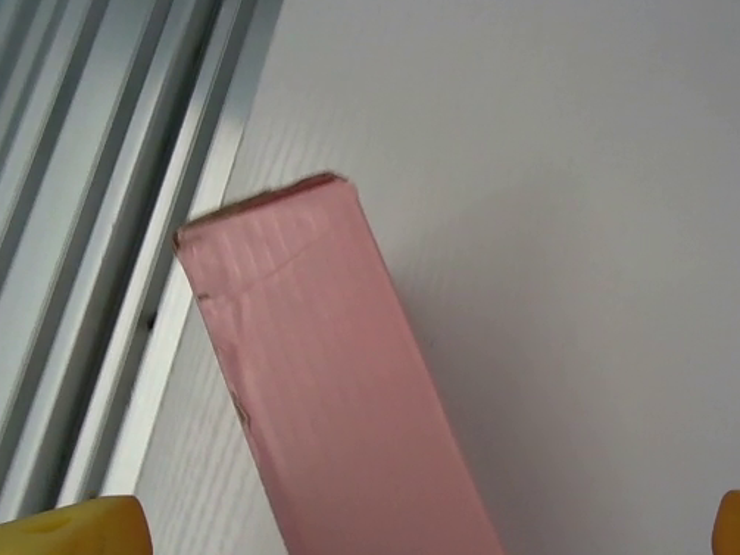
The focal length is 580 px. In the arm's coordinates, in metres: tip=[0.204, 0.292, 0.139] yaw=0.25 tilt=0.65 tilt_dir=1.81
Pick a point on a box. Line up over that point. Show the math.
Box: at (367, 437)
Going straight down, the gripper lands at: (433, 506)
Offset right in the image: about -0.012 m
Offset up in the image: about 0.012 m
Image right, in the arm's axes = (cos(yaw), sin(yaw)) = (cos(0.25), sin(0.25)) = (0.969, 0.247)
Image up, in the arm's axes = (-sin(yaw), cos(yaw)) = (-0.247, 0.969)
Move = offset right * image right + offset up * image up = -0.012 * (0.969, 0.247) + 0.012 * (-0.247, 0.969) = (-0.015, 0.009) m
Target = tip + move = (0.204, 0.292) + (-0.015, 0.009) = (0.189, 0.301) m
Distance to move = sqrt((-0.015)^2 + 0.009^2) = 0.017 m
Lined up before moving (within 0.02 m)? 0.017 < 0.02, so yes
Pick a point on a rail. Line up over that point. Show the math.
Rail: at (86, 217)
Going straight down, the gripper lands at: (433, 506)
Offset right in the image: about -0.144 m
Offset up in the image: about 0.101 m
Image right, in the arm's axes = (cos(yaw), sin(yaw)) = (cos(0.25), sin(0.25)) = (0.969, 0.247)
Image up, in the arm's axes = (-sin(yaw), cos(yaw)) = (-0.247, 0.969)
Move = offset right * image right + offset up * image up = -0.144 * (0.969, 0.247) + 0.101 * (-0.247, 0.969) = (-0.164, 0.062) m
Target = tip + move = (0.204, 0.292) + (-0.164, 0.062) = (0.040, 0.354) m
Distance to move = sqrt((-0.164)^2 + 0.062^2) = 0.175 m
Lined up before moving (within 0.02 m)? 0.175 >= 0.02, so no
